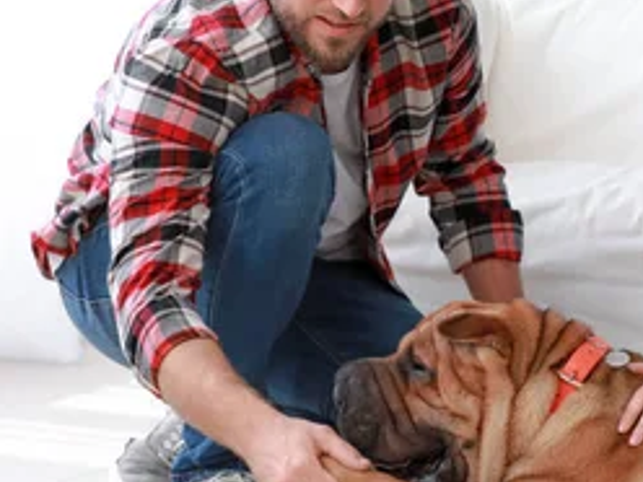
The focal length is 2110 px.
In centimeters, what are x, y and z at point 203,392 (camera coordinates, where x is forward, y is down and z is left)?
(218, 16, 12)

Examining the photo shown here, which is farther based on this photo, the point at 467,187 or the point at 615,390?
the point at 467,187

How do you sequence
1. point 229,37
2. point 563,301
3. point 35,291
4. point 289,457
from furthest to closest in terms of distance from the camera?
1. point 35,291
2. point 563,301
3. point 229,37
4. point 289,457

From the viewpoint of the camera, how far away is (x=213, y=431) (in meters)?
2.17

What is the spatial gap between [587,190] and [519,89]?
523 millimetres

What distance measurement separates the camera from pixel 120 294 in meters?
2.31

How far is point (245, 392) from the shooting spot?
215 cm

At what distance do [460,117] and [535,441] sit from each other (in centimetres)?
71

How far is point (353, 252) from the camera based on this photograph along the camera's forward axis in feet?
9.18

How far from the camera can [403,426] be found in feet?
6.98

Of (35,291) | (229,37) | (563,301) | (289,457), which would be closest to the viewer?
(289,457)

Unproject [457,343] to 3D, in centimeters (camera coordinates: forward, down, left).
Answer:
(212, 10, -14)

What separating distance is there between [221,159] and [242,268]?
0.13m

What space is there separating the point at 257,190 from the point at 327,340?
1.11 feet

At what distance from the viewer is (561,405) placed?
6.97 ft

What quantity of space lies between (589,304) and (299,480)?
0.96m

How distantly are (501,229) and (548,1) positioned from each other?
91 centimetres

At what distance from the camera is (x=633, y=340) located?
291 centimetres

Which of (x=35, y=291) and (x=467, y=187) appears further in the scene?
(x=35, y=291)

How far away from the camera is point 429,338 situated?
6.99 ft

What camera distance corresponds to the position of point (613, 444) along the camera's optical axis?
210 centimetres

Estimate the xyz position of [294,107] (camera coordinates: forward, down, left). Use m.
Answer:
(2.57, -0.16, 0.03)

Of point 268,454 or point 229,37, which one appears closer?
point 268,454
